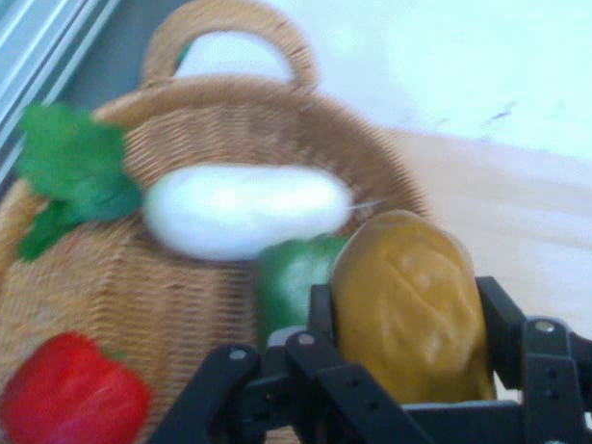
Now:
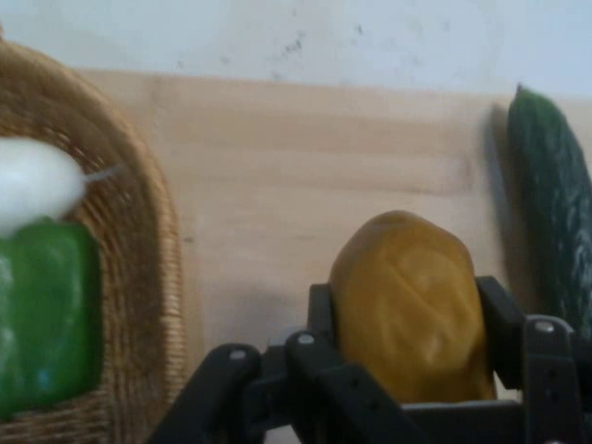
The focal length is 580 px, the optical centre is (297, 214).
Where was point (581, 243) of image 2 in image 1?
out of view
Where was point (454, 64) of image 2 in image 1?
out of view
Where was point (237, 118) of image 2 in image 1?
[454, 168]
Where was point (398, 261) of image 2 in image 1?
moved
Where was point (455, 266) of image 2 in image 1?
moved
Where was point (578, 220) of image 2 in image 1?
out of view
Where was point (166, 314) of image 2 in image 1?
hidden
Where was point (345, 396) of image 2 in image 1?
on the gripper
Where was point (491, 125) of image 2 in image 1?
out of view
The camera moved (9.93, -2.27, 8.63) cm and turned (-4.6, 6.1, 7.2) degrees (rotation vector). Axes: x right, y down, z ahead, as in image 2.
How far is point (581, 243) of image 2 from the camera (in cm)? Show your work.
In image 1: out of view, so can't triangulate
Depth ≈ 30.1 cm
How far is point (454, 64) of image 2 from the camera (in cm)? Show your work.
In image 1: out of view, so can't triangulate
Depth ≈ 37.6 cm
